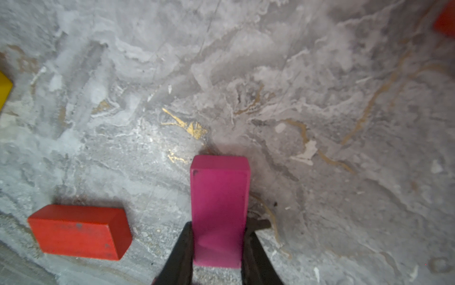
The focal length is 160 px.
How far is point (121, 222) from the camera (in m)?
0.104
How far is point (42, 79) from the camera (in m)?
0.087
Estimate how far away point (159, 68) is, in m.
0.078
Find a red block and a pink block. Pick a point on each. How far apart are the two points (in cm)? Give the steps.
Red block: pixel (73, 230), depth ~ 9.9 cm
Pink block: pixel (220, 174), depth ~ 7.3 cm
Gap in the image plane ~ 9.9 cm
Depth gap = 9.9 - 7.3 = 2.6 cm
Total distance = sqrt(gap in the image plane**2 + depth gap**2) = sqrt(9.9**2 + 2.6**2) = 10.2 cm
